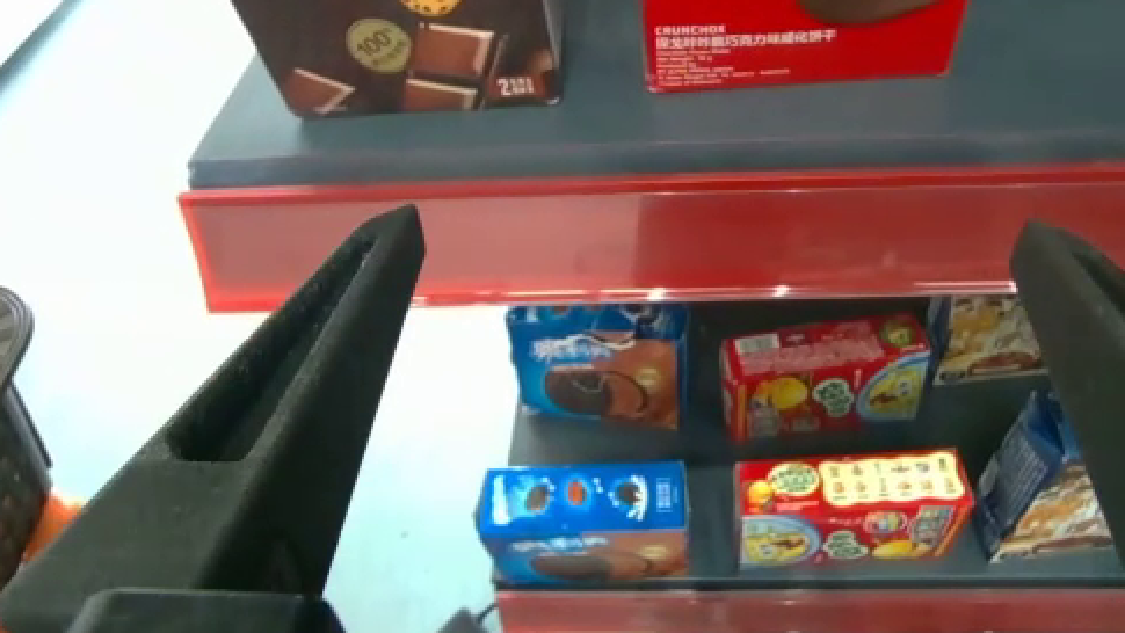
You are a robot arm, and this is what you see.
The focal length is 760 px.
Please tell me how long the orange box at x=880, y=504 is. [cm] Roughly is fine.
14 cm.
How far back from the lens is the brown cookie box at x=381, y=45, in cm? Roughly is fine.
22 cm.
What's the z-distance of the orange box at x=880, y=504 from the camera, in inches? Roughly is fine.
18 in.
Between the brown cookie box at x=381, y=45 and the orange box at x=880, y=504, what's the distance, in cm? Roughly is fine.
39 cm.
